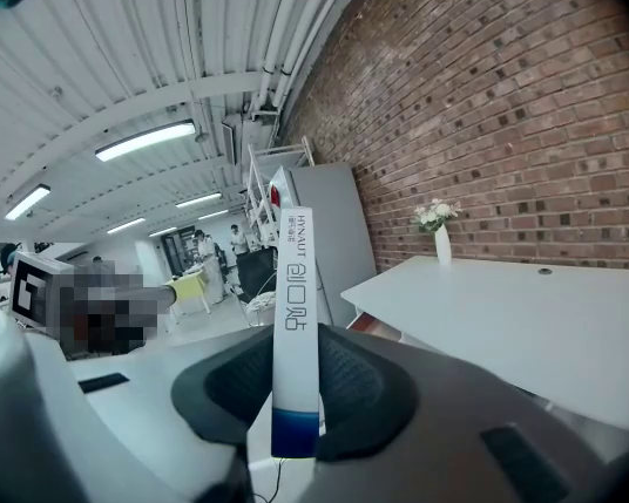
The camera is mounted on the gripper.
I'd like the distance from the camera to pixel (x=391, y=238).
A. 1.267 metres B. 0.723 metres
A
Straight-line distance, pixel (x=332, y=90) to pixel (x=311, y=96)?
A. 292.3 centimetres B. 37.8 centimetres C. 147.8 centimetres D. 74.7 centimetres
B
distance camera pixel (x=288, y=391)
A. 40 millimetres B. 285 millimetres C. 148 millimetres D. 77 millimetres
D
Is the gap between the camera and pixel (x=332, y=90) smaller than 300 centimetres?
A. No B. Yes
B
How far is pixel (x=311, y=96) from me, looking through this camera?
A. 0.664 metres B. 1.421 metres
B
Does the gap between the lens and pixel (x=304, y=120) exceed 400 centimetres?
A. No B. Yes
A
